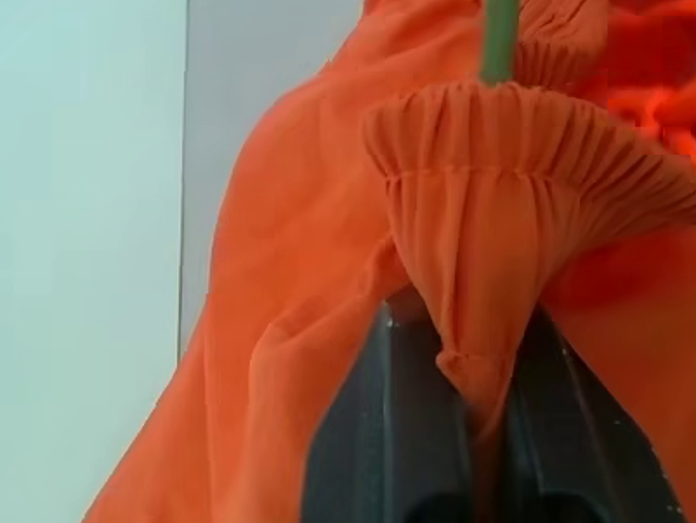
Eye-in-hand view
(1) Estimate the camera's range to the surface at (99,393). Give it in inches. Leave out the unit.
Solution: 12.4
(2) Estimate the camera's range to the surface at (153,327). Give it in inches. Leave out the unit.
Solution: 12.5
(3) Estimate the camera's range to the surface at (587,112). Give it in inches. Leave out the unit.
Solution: 2.5
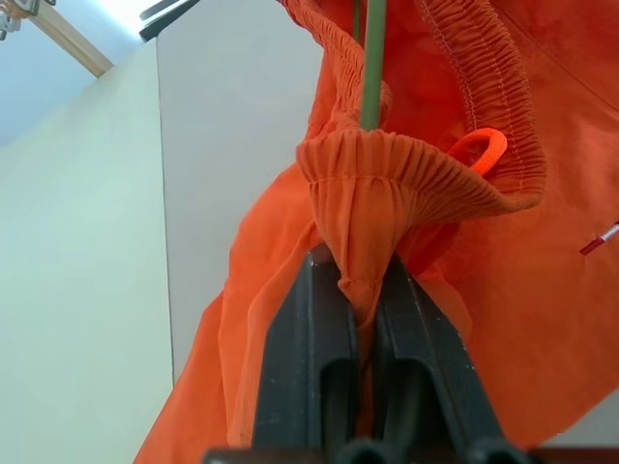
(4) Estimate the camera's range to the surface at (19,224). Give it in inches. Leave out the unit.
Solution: 21.3
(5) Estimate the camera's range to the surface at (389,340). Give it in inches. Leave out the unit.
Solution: 2.4
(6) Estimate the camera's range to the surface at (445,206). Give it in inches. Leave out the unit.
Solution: 2.9
